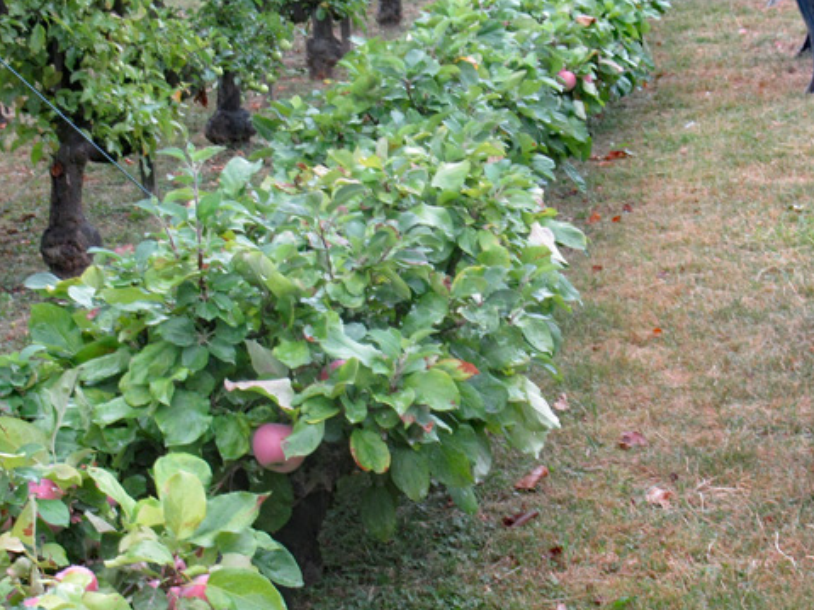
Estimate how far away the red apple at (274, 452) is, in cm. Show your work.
Edges: (254, 456), (303, 456)
Real span ≈ 8.9 cm
Apparent span = 303 − 254 = 49 px
Focal length ≈ 1280 px
Distance = focal length × real span ÷ apparent span = 1280 × 8.9 ÷ 49 = 232.5 cm
